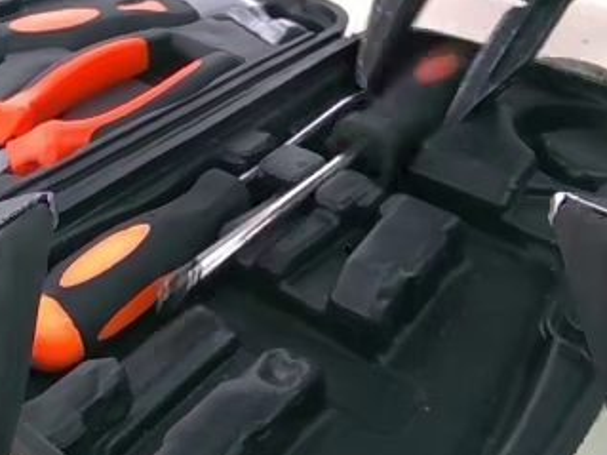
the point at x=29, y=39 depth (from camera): 0.290 m
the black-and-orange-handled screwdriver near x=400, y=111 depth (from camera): 0.266 m
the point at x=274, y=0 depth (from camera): 0.356 m
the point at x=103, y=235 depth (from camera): 0.199 m
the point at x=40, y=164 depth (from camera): 0.227 m
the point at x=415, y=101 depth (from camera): 0.271 m
